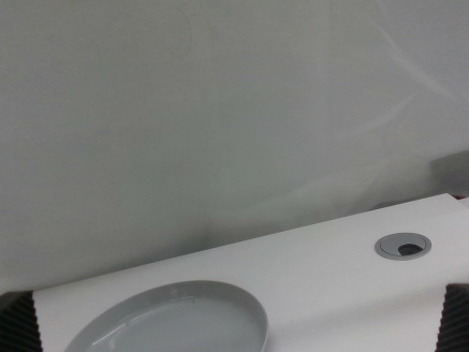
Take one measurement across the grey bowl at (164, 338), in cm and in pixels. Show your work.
Real size ≈ 18.0 cm
Edge pixels: (79, 333), (266, 333)
Apparent size = 266 - 79 = 187 px
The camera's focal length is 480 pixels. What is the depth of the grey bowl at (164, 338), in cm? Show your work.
Distance from the camera = focal length · real size / apparent size = 480 · 18.0 / 187 = 46.2 cm
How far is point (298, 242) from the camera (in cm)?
59.5
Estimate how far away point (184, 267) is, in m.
0.59
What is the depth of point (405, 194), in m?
0.67
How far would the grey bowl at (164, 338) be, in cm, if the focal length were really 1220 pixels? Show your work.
Distance from the camera = focal length · real size / apparent size = 1220 · 18.0 / 187 = 117.4 cm
